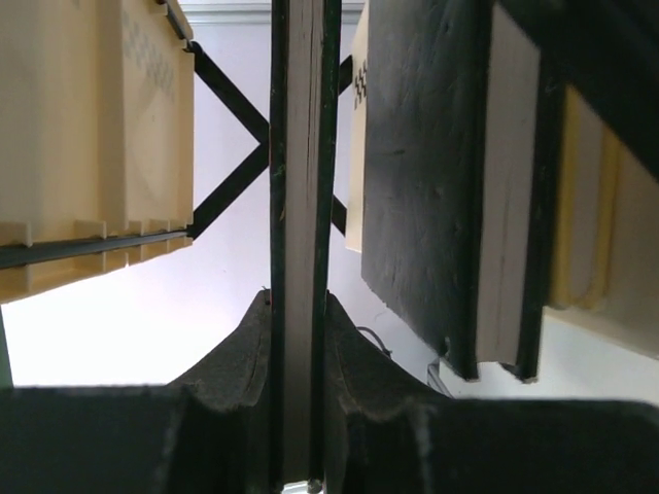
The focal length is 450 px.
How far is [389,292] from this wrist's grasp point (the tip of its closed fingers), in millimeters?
41

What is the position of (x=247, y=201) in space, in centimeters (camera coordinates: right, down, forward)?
(-16.8, -9.3, 89.6)

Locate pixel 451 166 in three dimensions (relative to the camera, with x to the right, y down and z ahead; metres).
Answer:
(0.030, -0.020, 0.111)

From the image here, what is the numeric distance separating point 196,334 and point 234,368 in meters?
0.927

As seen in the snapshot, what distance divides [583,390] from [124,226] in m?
0.476

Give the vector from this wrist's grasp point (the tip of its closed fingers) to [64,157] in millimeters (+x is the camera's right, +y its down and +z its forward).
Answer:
(-139, -67, 91)

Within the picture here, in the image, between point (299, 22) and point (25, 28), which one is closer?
point (299, 22)

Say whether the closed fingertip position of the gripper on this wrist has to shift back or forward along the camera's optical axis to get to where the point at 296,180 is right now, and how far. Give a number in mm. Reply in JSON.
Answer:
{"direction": "back", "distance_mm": 53}

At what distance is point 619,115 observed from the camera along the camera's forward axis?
0.063 metres

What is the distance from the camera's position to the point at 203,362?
8.5 centimetres

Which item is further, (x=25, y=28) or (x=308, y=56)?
(x=25, y=28)

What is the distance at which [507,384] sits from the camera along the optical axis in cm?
63.4

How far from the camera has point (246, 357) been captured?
8.8 centimetres

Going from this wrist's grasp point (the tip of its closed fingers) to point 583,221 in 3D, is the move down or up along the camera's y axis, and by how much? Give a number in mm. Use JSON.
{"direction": "up", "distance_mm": 23}

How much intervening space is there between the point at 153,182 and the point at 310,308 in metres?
0.329

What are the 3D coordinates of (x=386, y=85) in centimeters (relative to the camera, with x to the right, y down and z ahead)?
(2.3, -6.7, 18.5)

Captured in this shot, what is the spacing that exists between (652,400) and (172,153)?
0.499 meters

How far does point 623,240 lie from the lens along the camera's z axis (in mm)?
97

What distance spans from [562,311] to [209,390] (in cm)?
8.9

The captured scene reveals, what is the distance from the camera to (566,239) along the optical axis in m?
0.101

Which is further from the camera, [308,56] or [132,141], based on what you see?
[132,141]

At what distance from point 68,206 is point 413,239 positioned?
0.203 meters

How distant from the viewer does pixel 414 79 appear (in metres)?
0.143

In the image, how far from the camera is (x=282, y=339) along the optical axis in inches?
3.97

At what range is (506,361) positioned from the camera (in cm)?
10.4

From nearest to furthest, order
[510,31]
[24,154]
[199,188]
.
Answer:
[510,31]
[24,154]
[199,188]

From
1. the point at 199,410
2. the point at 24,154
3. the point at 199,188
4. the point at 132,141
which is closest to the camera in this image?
the point at 199,410
